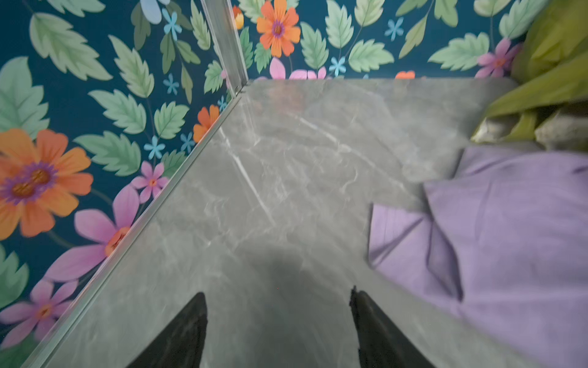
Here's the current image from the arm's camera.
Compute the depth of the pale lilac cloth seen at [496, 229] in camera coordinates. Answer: ~15.3cm
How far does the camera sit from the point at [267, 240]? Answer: ~21.0cm
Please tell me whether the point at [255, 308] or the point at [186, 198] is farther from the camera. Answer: The point at [186, 198]
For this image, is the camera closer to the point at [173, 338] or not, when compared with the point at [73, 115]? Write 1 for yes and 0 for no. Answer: 1
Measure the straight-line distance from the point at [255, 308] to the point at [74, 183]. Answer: ~26.3cm
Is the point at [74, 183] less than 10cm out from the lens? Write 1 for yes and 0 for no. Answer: 0
